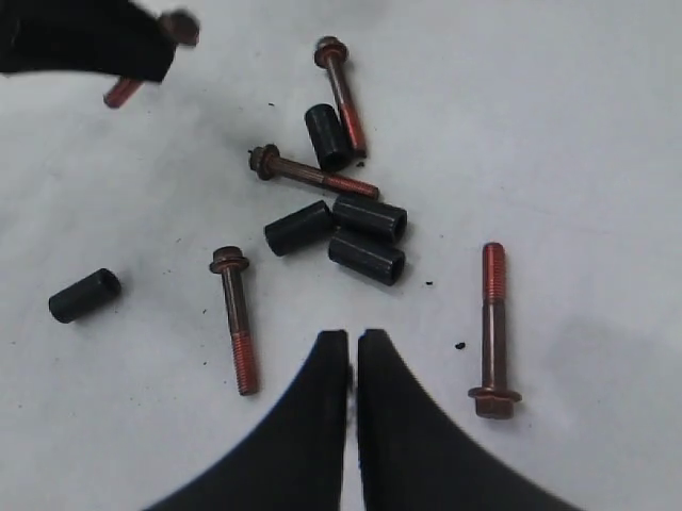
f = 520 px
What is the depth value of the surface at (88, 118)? I'd estimate 36.4cm.
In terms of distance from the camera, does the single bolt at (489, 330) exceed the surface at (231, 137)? no
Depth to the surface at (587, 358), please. Around 21.9cm.
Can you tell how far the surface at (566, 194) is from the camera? 24.7cm.
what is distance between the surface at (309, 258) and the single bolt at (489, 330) approx 9.8cm
